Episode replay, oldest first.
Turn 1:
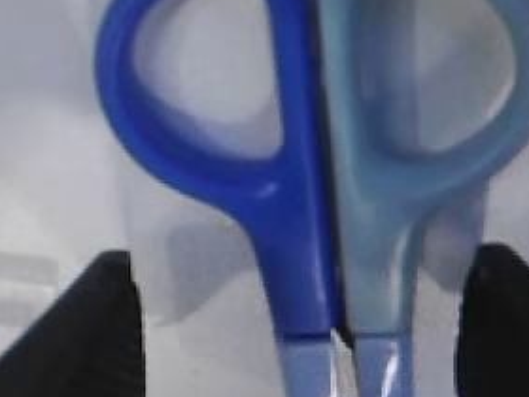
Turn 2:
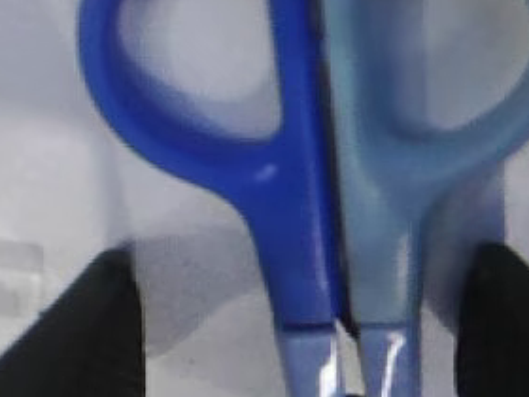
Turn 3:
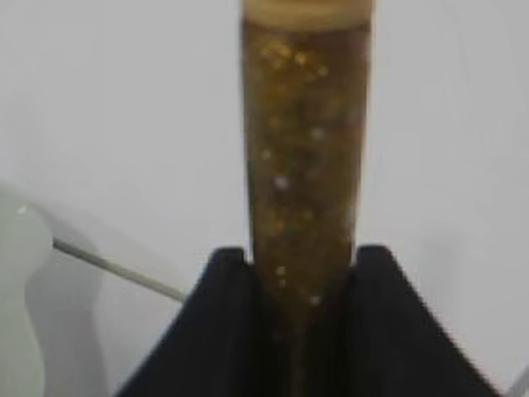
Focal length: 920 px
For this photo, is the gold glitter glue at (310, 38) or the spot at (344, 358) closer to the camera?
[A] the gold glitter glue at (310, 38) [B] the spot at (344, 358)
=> [A] the gold glitter glue at (310, 38)
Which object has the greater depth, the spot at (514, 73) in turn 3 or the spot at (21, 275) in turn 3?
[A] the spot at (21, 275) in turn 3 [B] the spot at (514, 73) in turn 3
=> [B] the spot at (514, 73) in turn 3
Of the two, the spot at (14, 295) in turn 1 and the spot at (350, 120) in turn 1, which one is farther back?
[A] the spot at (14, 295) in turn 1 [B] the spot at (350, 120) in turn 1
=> [A] the spot at (14, 295) in turn 1
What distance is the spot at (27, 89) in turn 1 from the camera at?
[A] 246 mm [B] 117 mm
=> [B] 117 mm
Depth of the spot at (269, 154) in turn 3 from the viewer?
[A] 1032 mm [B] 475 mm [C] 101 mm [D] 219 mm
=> [C] 101 mm
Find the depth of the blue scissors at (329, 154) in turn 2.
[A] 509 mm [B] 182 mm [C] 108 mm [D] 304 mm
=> [C] 108 mm
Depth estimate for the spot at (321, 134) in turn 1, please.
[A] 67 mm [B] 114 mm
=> [B] 114 mm
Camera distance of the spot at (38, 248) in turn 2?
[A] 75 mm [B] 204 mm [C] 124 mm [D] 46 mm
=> [C] 124 mm
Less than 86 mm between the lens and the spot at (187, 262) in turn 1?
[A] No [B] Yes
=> [A] No
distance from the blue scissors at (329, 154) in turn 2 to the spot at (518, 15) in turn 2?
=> 27 mm.
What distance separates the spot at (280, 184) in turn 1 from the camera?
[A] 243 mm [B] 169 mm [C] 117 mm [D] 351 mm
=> [C] 117 mm
